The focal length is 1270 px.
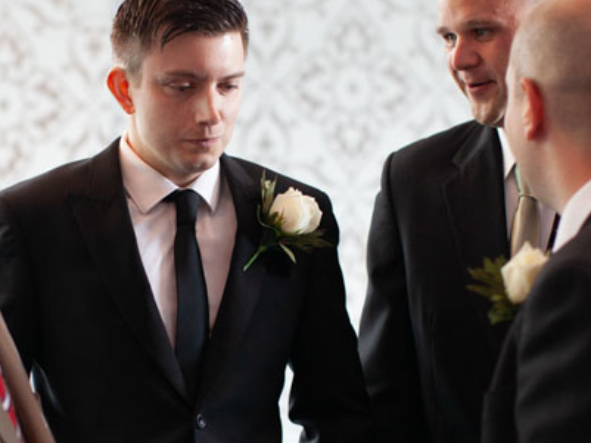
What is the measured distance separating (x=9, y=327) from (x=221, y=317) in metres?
0.38

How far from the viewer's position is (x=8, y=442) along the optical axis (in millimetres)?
1618

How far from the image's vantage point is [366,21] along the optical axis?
4716mm

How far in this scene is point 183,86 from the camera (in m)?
2.25

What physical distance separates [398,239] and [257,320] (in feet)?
1.03

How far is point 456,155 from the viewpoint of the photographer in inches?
92.4

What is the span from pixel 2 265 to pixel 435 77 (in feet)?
9.22

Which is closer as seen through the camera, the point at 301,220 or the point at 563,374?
the point at 563,374

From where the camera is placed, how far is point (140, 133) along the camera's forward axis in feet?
7.57

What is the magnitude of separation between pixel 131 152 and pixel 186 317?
0.35 metres

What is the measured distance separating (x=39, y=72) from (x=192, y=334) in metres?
2.60

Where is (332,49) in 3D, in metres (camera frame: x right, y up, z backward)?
(0.13, 0.63, -4.71)

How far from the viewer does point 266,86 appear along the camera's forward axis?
469 centimetres

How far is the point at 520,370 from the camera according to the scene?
5.28 feet

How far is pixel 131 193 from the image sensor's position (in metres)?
2.32

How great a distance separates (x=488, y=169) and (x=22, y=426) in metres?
0.97

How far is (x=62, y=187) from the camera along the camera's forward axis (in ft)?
7.51

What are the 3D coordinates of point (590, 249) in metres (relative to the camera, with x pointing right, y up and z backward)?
(0.35, -0.03, -1.56)

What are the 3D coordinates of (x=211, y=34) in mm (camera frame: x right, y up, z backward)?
(-149, 328, -2249)
